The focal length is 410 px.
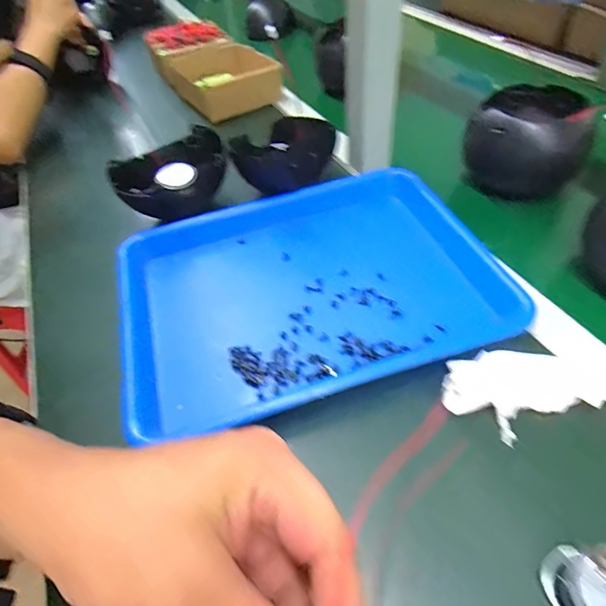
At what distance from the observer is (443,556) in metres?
0.32

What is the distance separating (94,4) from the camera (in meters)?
0.77

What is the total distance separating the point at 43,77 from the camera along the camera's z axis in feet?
1.91

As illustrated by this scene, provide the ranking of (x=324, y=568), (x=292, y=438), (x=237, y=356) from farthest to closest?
(x=237, y=356) → (x=292, y=438) → (x=324, y=568)

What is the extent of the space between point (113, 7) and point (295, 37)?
1.229ft

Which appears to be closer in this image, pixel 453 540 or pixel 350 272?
pixel 453 540

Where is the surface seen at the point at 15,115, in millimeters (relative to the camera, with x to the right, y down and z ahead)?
(-433, -283, 621)

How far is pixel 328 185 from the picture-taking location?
1.534ft

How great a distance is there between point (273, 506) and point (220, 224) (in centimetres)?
34.6

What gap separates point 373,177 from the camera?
0.47m

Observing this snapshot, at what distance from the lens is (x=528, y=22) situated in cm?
74.1

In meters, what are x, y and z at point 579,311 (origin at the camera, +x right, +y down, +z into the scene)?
(0.290, 0.009, 0.433)

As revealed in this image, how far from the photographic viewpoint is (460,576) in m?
0.31

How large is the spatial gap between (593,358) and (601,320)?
0.14 m

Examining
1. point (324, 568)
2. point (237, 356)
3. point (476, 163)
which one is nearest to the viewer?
point (324, 568)

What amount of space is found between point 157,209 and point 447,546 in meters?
0.42

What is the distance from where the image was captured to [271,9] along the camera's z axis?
820mm

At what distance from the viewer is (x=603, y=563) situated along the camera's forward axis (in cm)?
21.6

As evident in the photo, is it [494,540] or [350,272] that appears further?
[350,272]

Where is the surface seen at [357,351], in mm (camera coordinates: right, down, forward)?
(45, 41, 345)

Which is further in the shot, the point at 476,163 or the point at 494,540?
the point at 476,163

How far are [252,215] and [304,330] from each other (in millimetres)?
155

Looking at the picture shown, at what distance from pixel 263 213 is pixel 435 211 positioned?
0.18 m
